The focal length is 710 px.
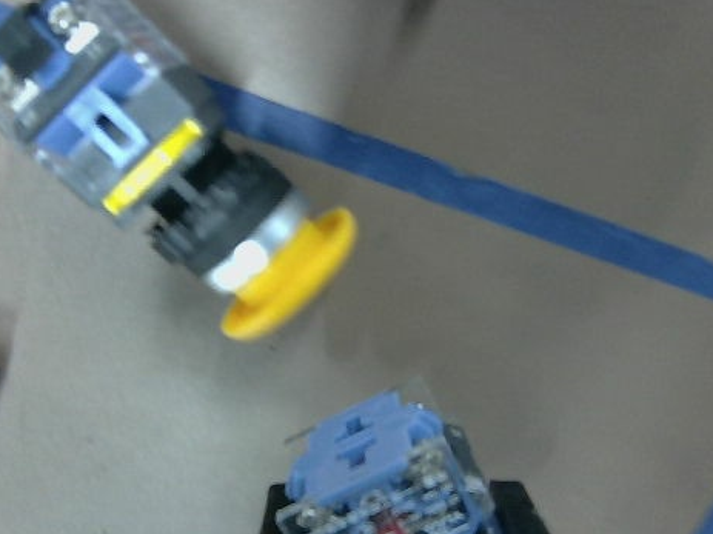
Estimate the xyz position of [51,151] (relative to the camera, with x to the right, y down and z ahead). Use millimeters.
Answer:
(-57, -22, 132)

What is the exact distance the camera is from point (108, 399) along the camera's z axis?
0.190 metres

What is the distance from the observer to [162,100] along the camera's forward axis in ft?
0.430

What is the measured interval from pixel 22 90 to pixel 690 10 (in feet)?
0.481

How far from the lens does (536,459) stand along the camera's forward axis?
0.680 feet

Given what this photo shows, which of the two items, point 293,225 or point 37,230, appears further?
point 37,230

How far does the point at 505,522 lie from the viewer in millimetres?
129

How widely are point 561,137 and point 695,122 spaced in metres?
0.033

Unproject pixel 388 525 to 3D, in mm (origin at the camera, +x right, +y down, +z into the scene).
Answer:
(6, 48, 132)

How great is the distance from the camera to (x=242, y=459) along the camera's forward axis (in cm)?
19.9

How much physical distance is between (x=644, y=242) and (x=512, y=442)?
0.066 metres

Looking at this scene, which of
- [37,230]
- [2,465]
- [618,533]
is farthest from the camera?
[618,533]

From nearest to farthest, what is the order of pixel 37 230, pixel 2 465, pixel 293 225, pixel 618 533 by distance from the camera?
pixel 293 225
pixel 37 230
pixel 2 465
pixel 618 533

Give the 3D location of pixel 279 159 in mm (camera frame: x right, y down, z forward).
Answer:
(-19, -26, 172)

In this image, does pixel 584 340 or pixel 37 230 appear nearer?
pixel 37 230

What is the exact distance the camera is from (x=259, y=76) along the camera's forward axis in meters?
0.166

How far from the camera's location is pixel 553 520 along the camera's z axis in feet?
0.706

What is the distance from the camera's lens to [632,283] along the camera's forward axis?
0.191m

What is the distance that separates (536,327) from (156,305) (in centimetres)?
10.0

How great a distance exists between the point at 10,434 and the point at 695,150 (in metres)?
0.194

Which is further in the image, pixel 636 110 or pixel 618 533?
pixel 618 533

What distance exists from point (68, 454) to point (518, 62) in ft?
0.513

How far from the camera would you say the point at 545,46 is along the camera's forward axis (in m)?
0.168
